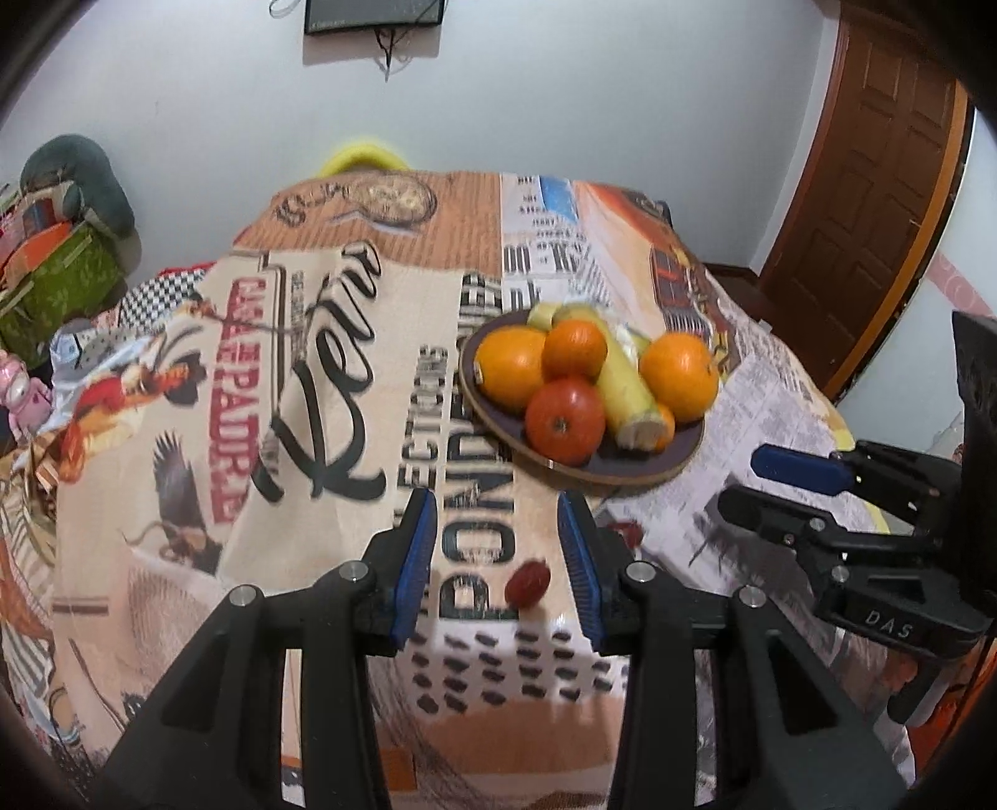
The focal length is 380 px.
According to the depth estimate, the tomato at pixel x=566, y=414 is 20.5 centimeters from the camera.
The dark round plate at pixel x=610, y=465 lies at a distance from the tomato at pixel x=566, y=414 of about 5.8 centimeters.
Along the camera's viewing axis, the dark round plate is 23.5 centimeters out.
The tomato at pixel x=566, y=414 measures 4.6 centimeters across.
